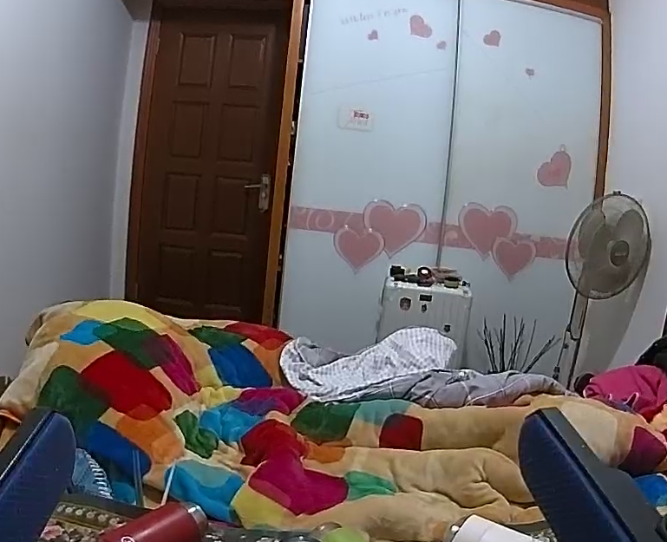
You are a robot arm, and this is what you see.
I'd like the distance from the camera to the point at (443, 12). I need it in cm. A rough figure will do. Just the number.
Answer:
227
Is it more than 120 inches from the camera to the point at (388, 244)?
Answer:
Nope
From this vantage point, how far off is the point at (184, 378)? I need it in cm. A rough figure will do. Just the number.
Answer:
107
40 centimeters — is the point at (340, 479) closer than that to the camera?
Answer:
Nope
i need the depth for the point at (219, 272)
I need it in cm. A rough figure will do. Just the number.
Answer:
303
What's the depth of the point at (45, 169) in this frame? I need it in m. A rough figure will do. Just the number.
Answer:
2.06
